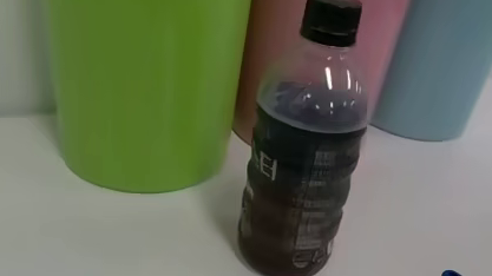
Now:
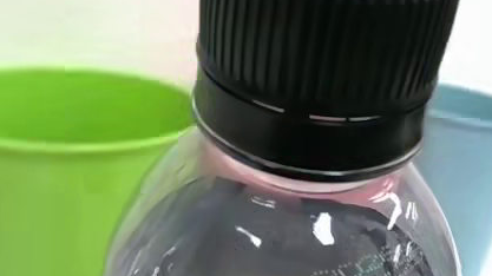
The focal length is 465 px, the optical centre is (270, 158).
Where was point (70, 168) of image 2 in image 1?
out of view
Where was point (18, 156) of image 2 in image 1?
out of view
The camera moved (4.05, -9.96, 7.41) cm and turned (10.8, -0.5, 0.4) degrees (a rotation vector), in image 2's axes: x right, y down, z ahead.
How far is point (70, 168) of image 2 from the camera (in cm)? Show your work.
Same point in image 1: out of view, so can't triangulate
Estimated depth ≈ 21.5 cm
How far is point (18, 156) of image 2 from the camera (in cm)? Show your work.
Same point in image 1: out of view, so can't triangulate
Estimated depth ≈ 20.8 cm
